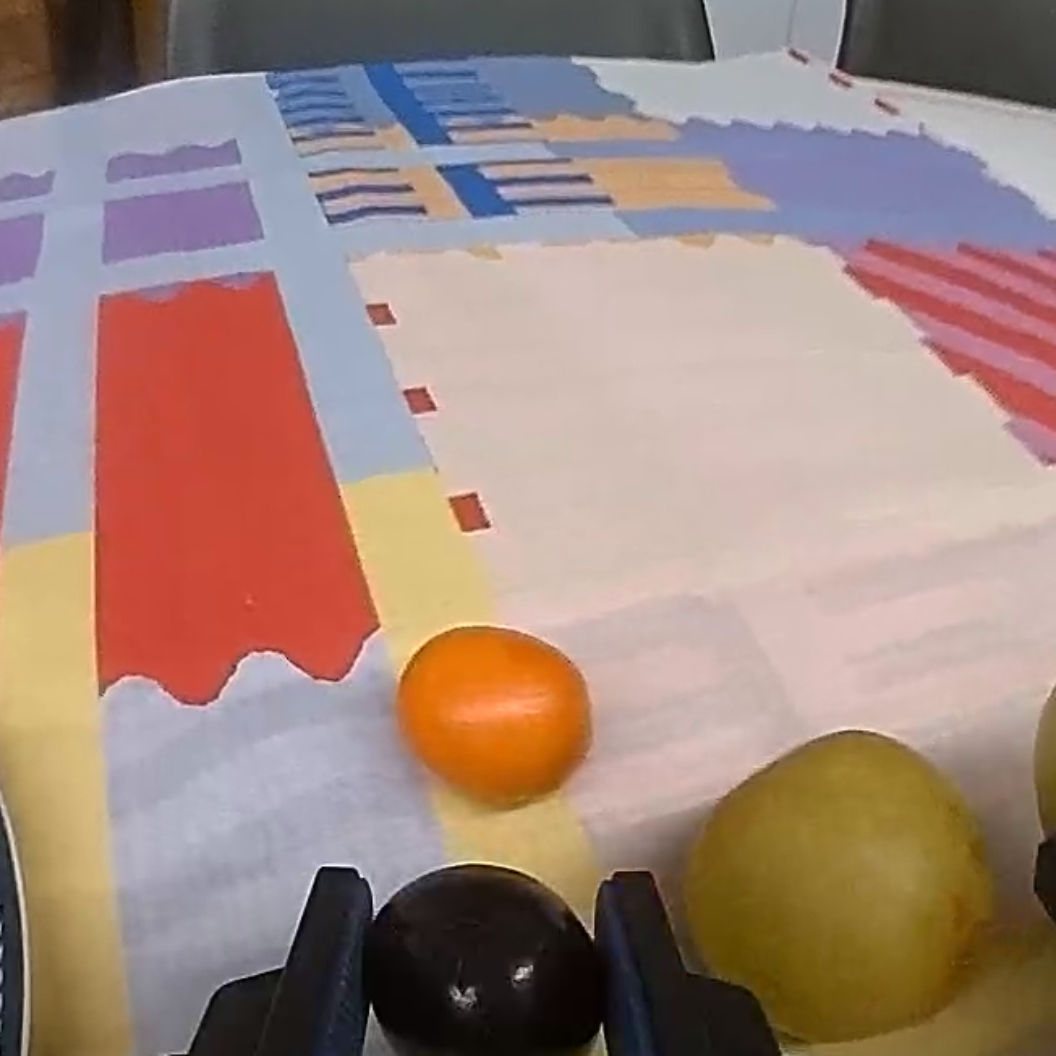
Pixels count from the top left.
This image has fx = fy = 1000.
Along the image's vertical axis, the scarred yellow-green fruit located at (839, 888) is displaced from the orange located at (489, 705) in this direction: down.
Left/right direction to push the scarred yellow-green fruit located at (839, 888) to the orange located at (489, 705): left.
